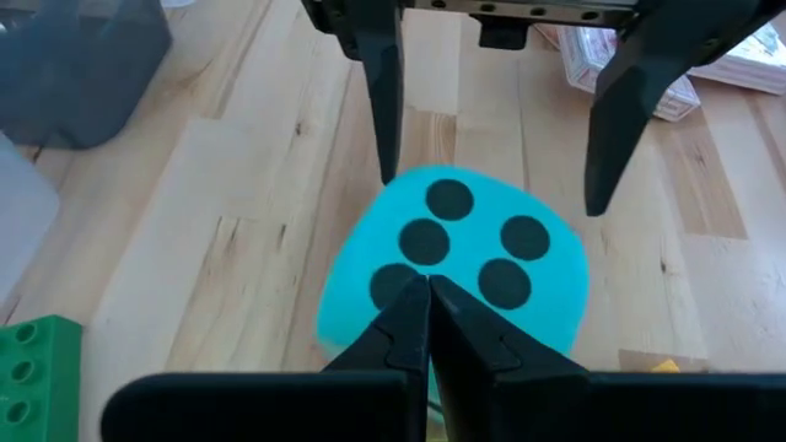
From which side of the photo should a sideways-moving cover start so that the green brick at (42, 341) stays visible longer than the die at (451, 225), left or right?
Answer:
right
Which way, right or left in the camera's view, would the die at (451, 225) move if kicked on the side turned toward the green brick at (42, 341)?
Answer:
right
